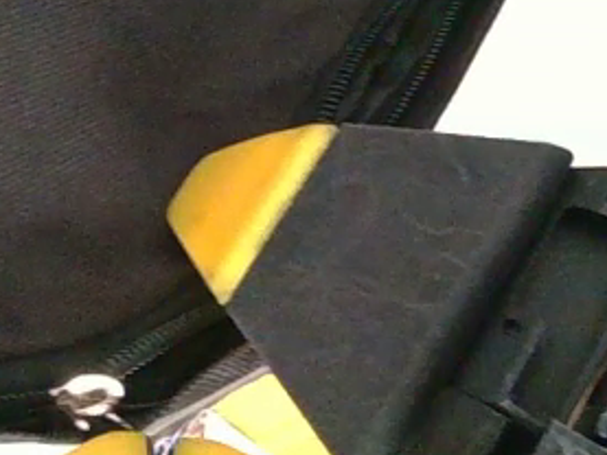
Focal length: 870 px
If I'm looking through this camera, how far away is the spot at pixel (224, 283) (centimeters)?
14
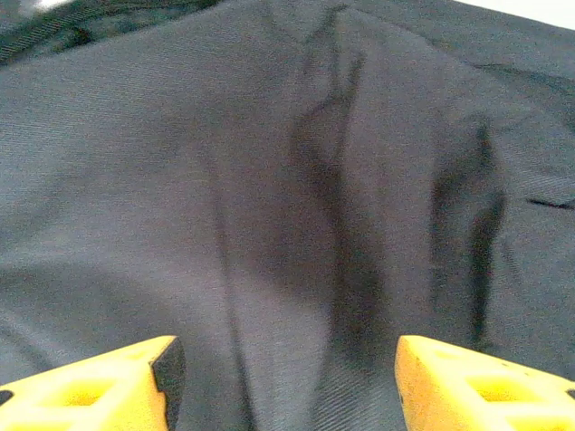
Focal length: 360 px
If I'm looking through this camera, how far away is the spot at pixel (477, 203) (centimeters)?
20
